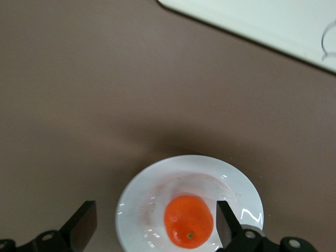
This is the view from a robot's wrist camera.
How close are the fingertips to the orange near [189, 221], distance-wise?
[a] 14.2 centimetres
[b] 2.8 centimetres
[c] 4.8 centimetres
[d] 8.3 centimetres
[a] 14.2 centimetres
